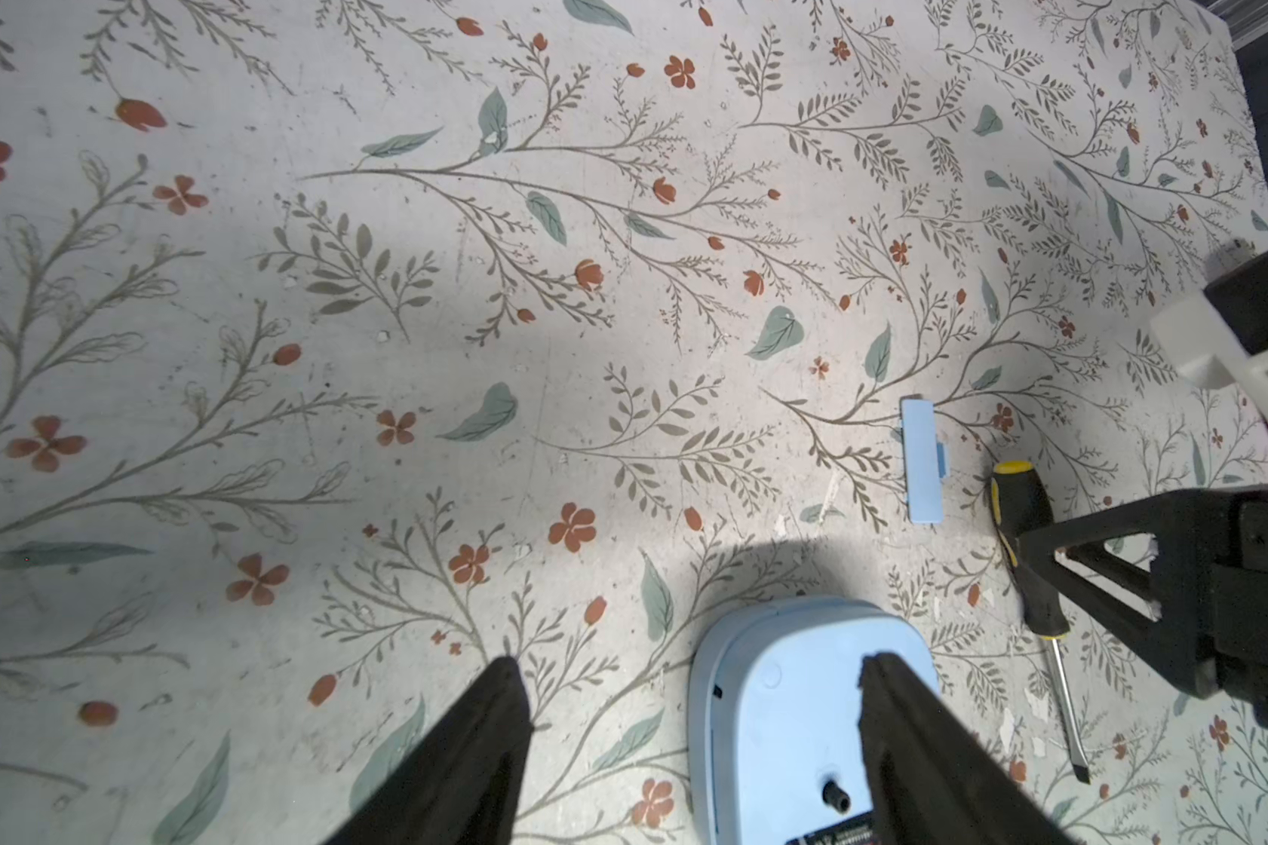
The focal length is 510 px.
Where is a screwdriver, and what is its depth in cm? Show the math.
Position in the image: (1018, 495)
Edges: (1010, 461), (1082, 781)
Size in the image = √((1082 − 1010)² + (781 − 461)²) = 328 px
Real size ≈ 15.5 cm
Depth = focal length × real size ÷ size in the image = 510 × 15.5 ÷ 328 = 24.1 cm
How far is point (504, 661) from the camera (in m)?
0.091
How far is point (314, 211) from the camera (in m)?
0.170
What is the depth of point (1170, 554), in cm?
18.7
